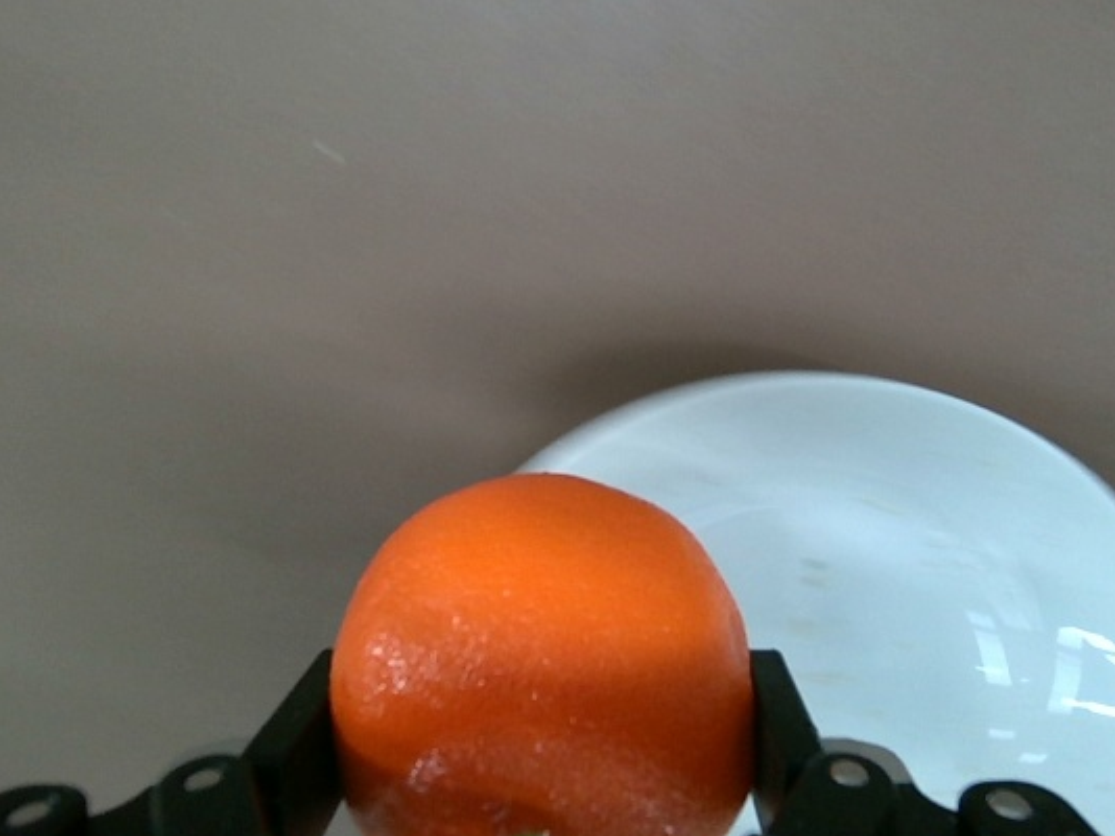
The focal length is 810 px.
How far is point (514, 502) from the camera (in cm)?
13.7
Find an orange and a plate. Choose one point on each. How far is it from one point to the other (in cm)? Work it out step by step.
Orange: at (541, 688), depth ≈ 11.5 cm
Plate: at (967, 605), depth ≈ 25.5 cm
Difference in the image plane ≈ 12.8 cm
Depth difference = 25.5 - 11.5 = 14.0 cm
Distance = sqrt(difference in the image plane^2 + depth difference^2) = sqrt(12.8^2 + 14.0^2) = 19.0 cm
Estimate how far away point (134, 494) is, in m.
0.277
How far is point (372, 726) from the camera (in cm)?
12.0
